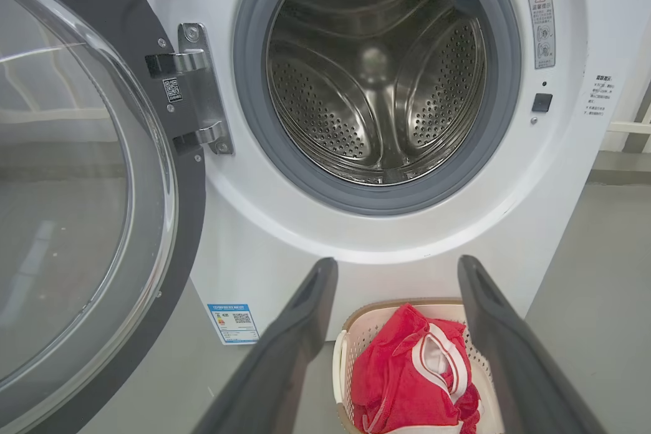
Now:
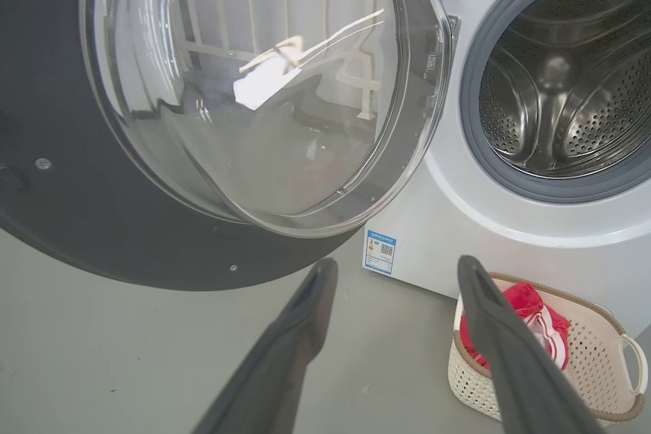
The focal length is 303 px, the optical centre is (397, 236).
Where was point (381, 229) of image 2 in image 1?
[223, 298]
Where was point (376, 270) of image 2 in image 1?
[242, 342]
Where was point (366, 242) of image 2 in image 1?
[213, 317]
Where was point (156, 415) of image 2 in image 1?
out of view
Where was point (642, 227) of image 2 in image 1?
[496, 213]
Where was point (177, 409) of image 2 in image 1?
out of view
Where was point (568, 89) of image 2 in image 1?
[392, 80]
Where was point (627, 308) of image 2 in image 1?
[510, 293]
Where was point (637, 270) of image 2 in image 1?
[506, 256]
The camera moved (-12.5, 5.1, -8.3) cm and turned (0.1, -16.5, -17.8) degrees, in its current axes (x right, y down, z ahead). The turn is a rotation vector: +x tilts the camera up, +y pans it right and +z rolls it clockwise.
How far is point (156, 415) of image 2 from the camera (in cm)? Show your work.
Same point in image 1: out of view, so can't triangulate
Estimated depth ≈ 43.9 cm
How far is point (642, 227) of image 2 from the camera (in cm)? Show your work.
Same point in image 1: (496, 213)
Lens distortion: too large to triangulate
Estimated depth ≈ 50.0 cm
